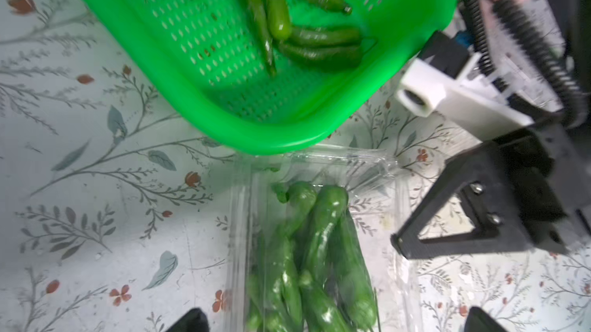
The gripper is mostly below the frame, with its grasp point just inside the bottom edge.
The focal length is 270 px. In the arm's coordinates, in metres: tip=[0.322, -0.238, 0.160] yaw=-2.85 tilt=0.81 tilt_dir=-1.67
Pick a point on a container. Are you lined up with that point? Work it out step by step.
Container: at (394, 282)
Where the gripper would land if lowered straight down: (284, 288)
Offset right in the image ≈ 0.123 m
Offset up in the image ≈ -0.008 m, after correcting for the viewing angle (in raw pixels, the point is above the landing spot)
Image right, in the arm's axes = (cos(yaw), sin(yaw)) = (cos(-2.85), sin(-2.85)) = (-0.958, -0.287)
Image up, in the arm's axes = (-sin(yaw), cos(yaw)) = (0.287, -0.958)
Move = offset right × image right + offset up × image up = 0.123 × (-0.958, -0.287) + (-0.008) × (0.287, -0.958) = (-0.120, -0.028) m
Target = tip + move = (0.322, -0.238) + (-0.120, -0.028) = (0.202, -0.266) m
Length of the move = √((-0.120)² + (-0.028)²) = 0.123 m
Lined up (within 0.02 m)? 0.123 ≥ 0.02, so no
